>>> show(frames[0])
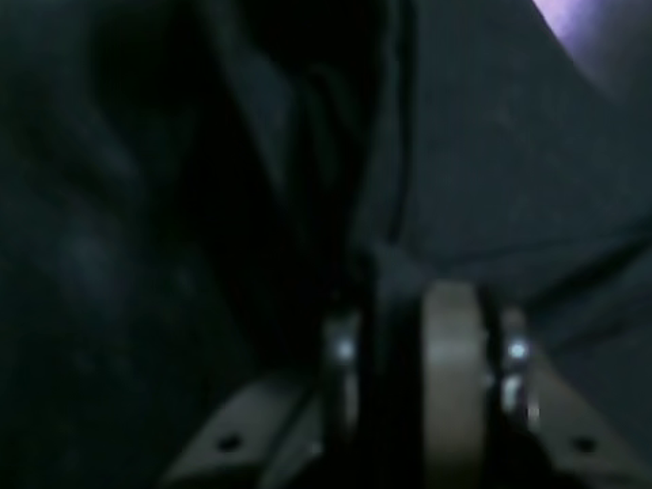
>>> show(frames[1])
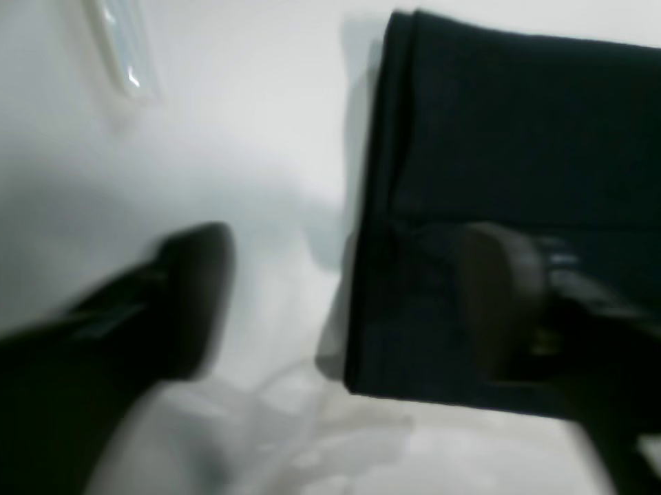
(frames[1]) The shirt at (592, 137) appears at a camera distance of 0.164m.
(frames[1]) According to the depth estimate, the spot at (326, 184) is 0.189m from the camera.
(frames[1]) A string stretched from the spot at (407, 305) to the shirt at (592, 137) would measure 0.115m.
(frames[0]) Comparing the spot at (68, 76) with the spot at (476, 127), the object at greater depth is the spot at (476, 127).
